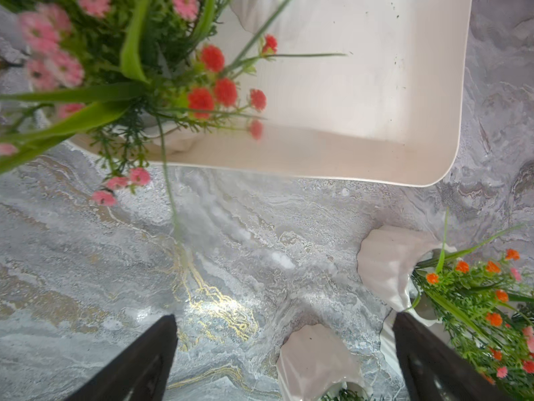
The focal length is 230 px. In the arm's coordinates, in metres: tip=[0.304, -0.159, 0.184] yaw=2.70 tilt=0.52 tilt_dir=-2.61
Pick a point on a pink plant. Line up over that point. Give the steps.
Pink plant: pixel (40, 35)
Going straight down, the gripper lands at: (241, 237)
Gap right in the picture ≈ -0.081 m
Gap up in the picture ≈ 0.100 m
Picture right, in the arm's axes = (cos(yaw), sin(yaw)) = (cos(2.70), sin(2.70)) = (-0.904, 0.427)
Picture up, in the arm's axes = (-sin(yaw), cos(yaw)) = (-0.427, -0.904)
Move = gap right · picture right + gap up · picture up = -0.081 · (-0.904, 0.427) + 0.100 · (-0.427, -0.904) = (0.031, -0.125) m
Target = tip + move = (0.304, -0.159) + (0.031, -0.125) = (0.335, -0.284) m
Distance to move = √(0.031² + (-0.125)²) = 0.129 m
Lined up before the move (within 0.02 m)? 0.129 ≥ 0.02, so no
